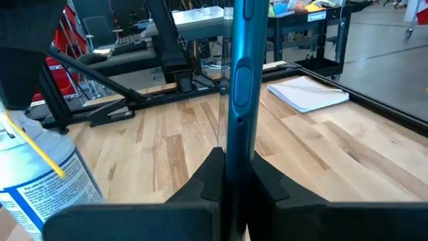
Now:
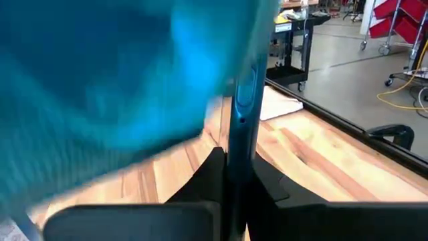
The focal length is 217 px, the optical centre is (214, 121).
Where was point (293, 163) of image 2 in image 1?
[343, 161]
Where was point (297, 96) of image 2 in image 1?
[341, 87]
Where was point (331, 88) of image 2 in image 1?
[369, 82]
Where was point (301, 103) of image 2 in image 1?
[347, 94]
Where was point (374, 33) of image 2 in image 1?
[422, 19]
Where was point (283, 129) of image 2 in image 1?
[328, 123]
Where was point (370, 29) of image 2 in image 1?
[417, 14]
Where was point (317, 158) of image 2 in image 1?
[373, 156]
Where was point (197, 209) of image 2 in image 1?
on the gripper
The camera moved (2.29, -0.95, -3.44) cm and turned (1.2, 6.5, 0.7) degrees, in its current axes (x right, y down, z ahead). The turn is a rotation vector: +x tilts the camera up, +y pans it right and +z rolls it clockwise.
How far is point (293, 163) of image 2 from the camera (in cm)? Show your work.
In image 1: (343, 161)
Lens distortion: small
Without the rotation = (343, 161) rotated by (-1.2, -6.5, -0.7) degrees = (313, 162)
Disparity in x = 313 - 293 = 20 px
Pixels from centre = 313 - 214 = 99 px
Depth = (focal length × move right - pixels from centre × move ahead) / disparity = (217 × 2.29 - 99 × (-3.44)) / 20 = (496.93 - (-340.56)) / 20 = 837.49 / 20 = 41.9 cm
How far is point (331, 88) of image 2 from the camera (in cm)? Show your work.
In image 1: (369, 82)
Lens distortion: small
Without the rotation = (369, 82) rotated by (-1.2, -6.5, -0.7) degrees = (334, 88)
Disparity in x = 334 - 331 = 3 px, too small to triangulate
Depth ≈ 280.9 cm
